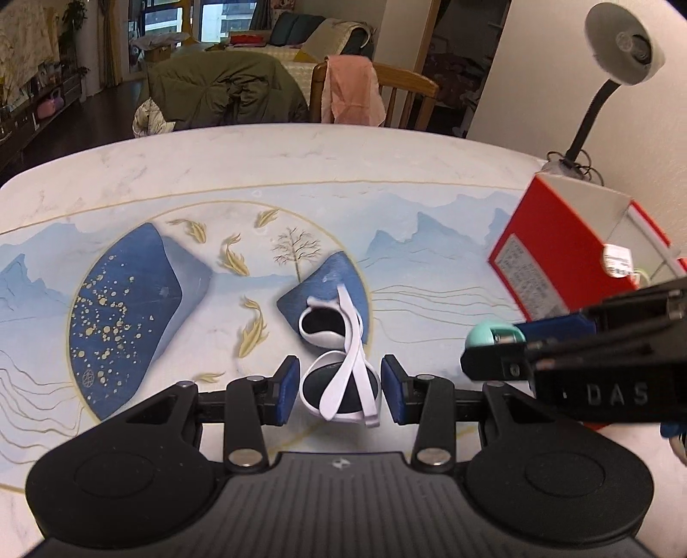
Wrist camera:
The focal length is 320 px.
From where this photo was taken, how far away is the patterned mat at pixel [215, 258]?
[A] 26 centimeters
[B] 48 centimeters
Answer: A
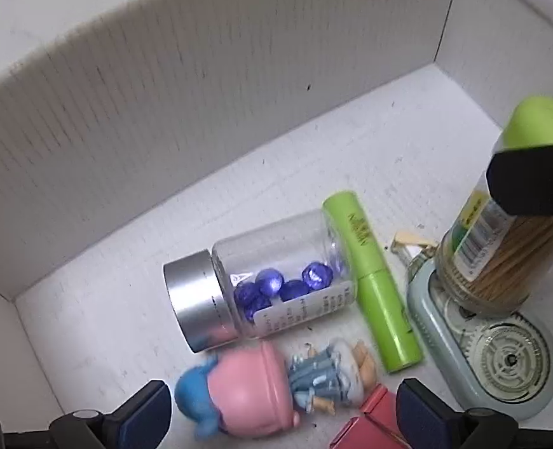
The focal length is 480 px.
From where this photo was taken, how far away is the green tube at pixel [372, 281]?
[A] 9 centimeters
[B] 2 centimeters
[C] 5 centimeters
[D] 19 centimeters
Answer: D
